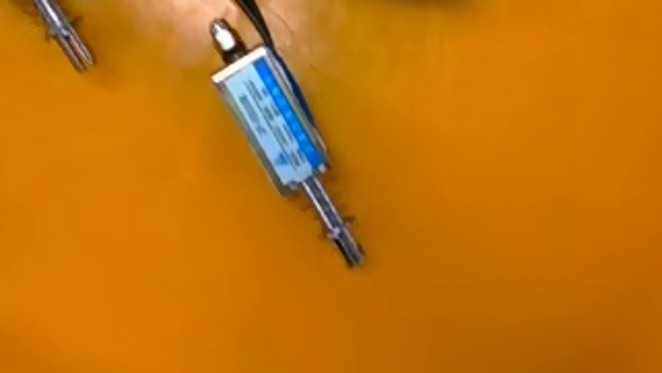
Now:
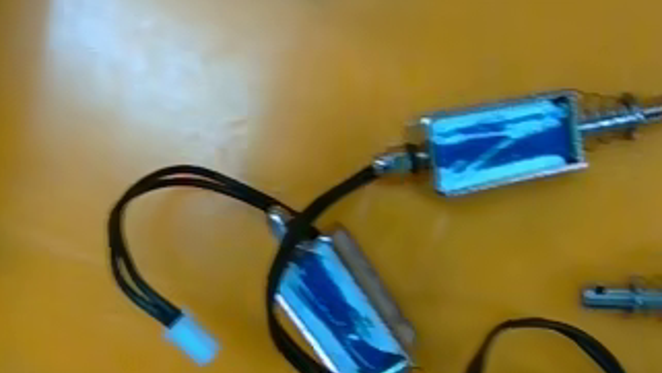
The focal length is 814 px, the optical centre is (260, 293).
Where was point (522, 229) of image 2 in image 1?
out of view
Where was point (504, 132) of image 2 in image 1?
out of view
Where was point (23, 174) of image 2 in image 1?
out of view
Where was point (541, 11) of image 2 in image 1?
out of view
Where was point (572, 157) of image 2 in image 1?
out of view
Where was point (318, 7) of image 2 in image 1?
out of view
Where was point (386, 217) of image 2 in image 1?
out of view
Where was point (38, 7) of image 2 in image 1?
out of view
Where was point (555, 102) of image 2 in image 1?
out of view
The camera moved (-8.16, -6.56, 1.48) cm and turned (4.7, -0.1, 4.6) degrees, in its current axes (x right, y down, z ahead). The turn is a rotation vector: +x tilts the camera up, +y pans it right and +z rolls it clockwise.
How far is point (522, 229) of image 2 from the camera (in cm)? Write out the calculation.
Match in image 1: out of view, so can't triangulate
Depth by eye ≈ 17.0 cm
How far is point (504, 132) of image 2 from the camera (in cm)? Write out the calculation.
Match in image 1: out of view, so can't triangulate
Depth by eye ≈ 15.5 cm
